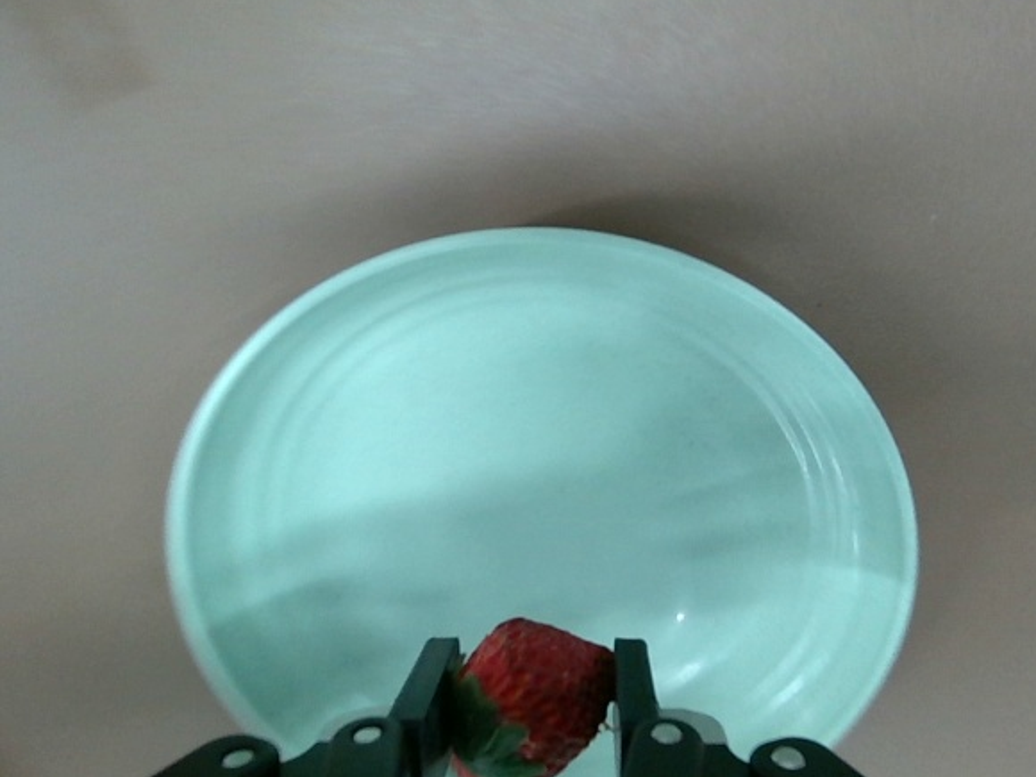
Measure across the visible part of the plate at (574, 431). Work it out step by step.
Real size ~ 18.3 cm
Opposite edges: (170, 493), (907, 490)
Apparent size = sqrt((907 - 170)**2 + (493 - 490)**2) = 737 px
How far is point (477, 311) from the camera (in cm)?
17.5
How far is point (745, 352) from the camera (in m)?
0.172
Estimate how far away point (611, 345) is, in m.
0.180
